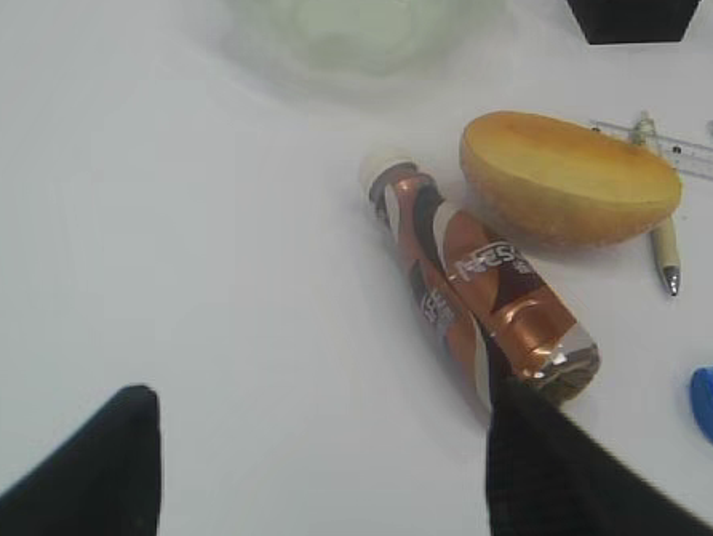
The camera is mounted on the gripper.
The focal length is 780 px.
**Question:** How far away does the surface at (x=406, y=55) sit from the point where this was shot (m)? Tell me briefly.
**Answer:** Close to 0.552 m.

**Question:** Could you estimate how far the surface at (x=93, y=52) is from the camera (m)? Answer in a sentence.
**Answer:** It's 0.532 m away.

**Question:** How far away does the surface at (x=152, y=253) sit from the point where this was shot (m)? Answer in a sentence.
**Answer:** The surface at (x=152, y=253) sits about 0.432 m away.

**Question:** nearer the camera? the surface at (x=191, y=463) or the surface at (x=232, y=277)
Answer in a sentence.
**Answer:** The closer one is the surface at (x=191, y=463).

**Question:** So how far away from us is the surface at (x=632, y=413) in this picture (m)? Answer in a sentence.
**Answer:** It's 0.401 m away.

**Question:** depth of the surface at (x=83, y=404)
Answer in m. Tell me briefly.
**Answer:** 0.375 m from the camera.

